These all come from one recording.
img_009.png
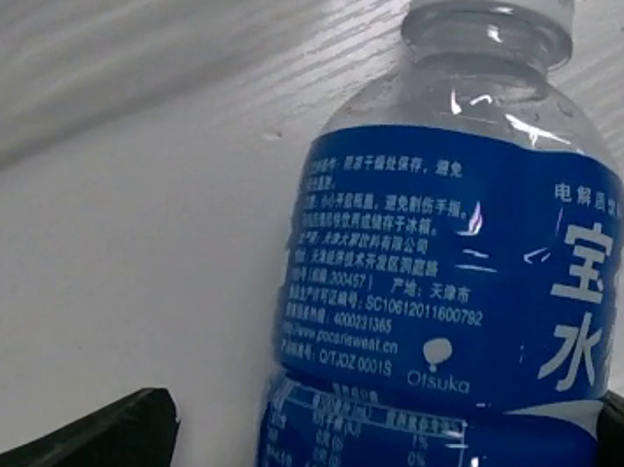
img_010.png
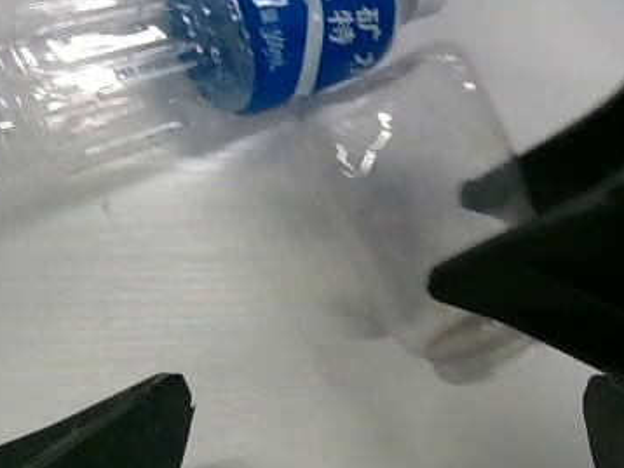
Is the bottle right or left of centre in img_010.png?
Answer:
Left.
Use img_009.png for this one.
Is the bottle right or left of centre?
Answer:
Right.
